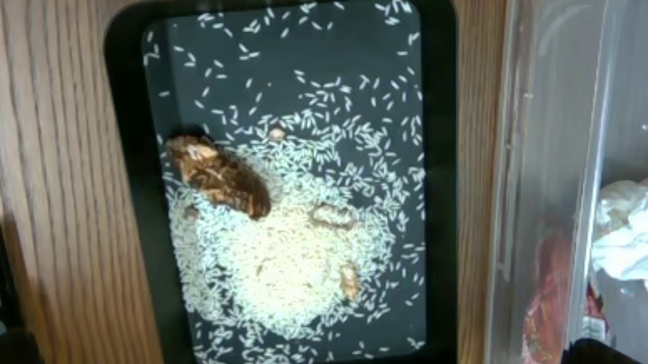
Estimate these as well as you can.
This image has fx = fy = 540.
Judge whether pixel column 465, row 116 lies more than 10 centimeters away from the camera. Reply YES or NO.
YES.
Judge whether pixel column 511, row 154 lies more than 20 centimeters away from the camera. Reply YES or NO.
YES.
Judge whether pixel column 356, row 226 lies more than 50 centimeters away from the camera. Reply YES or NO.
NO.
